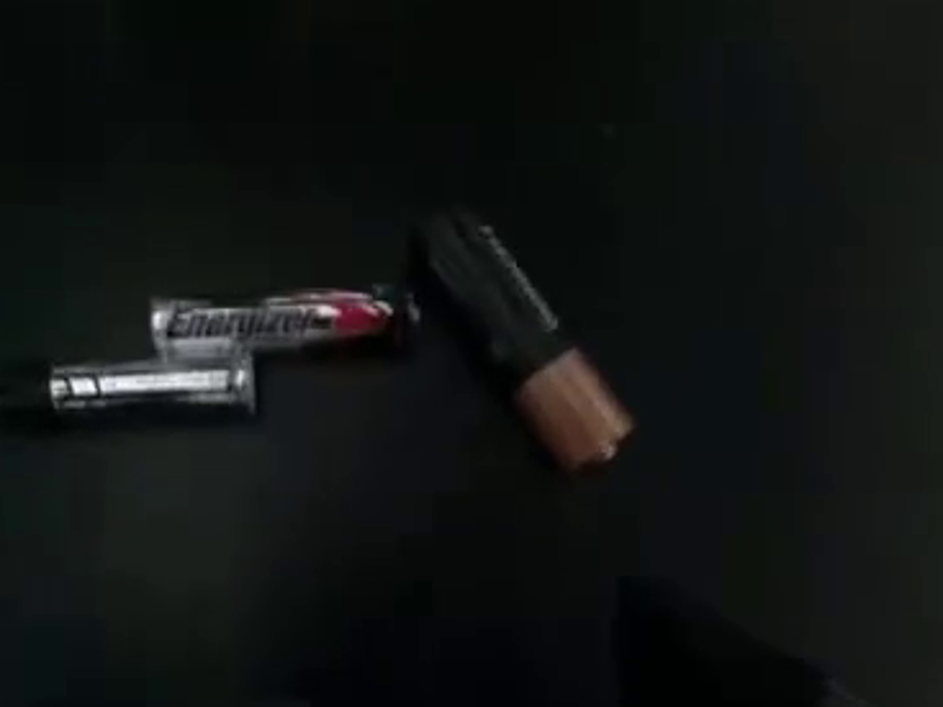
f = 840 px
Question: Is the small battery seen at [32, 394] less than 7 centimetres away from the gripper tips or not?
Answer: no

